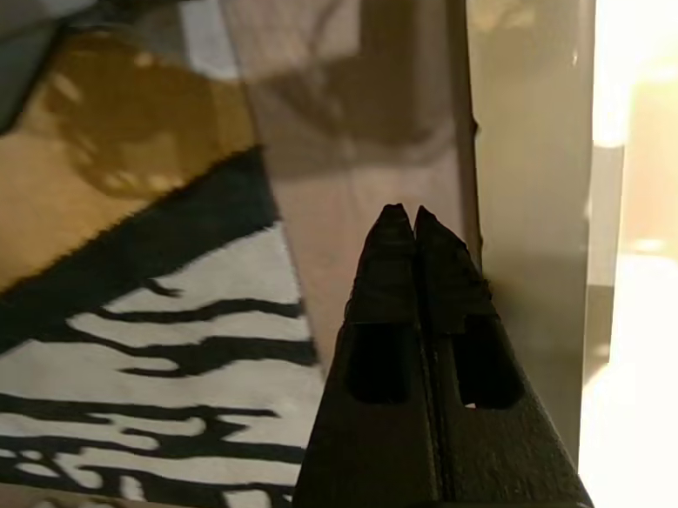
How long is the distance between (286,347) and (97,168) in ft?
1.011

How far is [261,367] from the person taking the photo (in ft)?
2.403

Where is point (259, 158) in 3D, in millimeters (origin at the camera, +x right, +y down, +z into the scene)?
(-82, -99, 588)

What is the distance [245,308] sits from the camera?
2.265ft

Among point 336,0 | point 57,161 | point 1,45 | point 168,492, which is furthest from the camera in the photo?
point 168,492

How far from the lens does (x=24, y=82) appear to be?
1.189 ft

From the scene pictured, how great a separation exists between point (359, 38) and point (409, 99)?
0.069 m

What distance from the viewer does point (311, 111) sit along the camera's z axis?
0.542 meters

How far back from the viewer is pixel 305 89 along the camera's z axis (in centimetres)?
53.3

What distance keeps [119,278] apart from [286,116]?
0.341 meters

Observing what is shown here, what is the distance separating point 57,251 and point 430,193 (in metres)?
0.505

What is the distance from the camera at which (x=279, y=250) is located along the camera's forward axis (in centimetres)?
63.4

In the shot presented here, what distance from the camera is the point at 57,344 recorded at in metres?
0.842

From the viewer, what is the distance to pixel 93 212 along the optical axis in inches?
27.36

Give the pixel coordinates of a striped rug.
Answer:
[147, 381]

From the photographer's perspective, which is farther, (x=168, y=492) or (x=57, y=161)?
(x=168, y=492)

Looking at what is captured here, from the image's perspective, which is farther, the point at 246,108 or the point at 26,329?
the point at 26,329

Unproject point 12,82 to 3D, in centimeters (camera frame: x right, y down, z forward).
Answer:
(-20.9, -11.0, 36.4)
